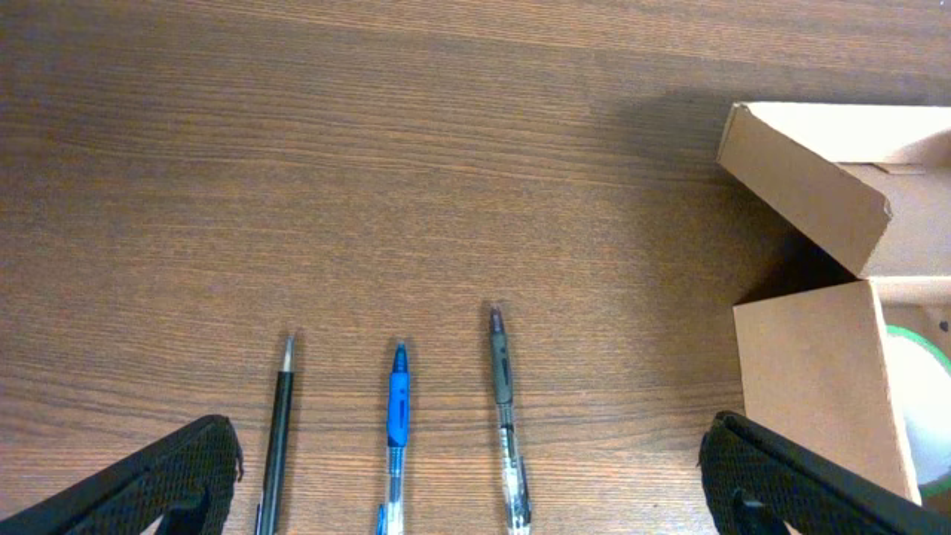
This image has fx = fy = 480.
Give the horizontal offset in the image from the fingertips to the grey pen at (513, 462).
right 21 millimeters
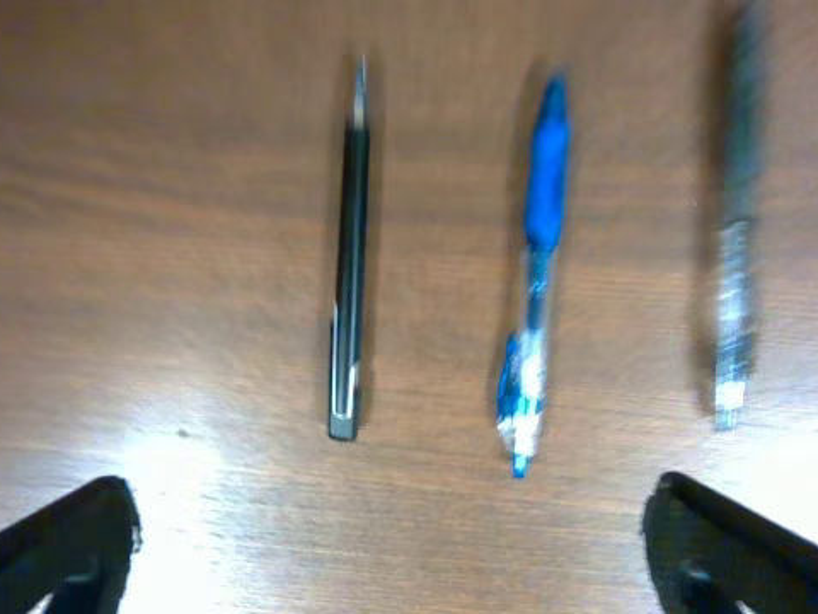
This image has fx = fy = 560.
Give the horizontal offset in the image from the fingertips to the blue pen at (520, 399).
right 46 millimeters
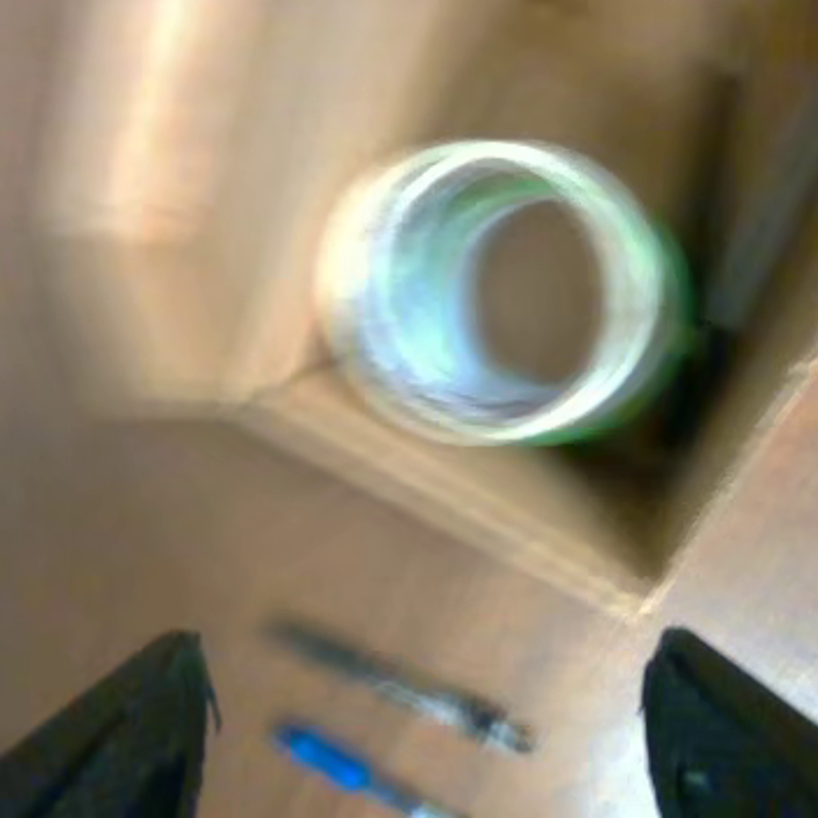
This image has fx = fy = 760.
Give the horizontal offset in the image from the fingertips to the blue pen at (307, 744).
left 71 millimeters
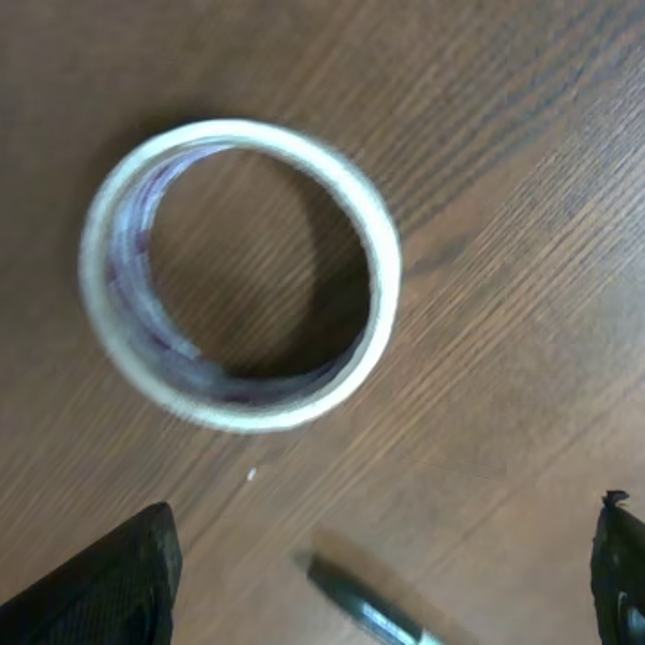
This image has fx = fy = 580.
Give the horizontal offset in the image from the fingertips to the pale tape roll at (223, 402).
left 52 millimeters
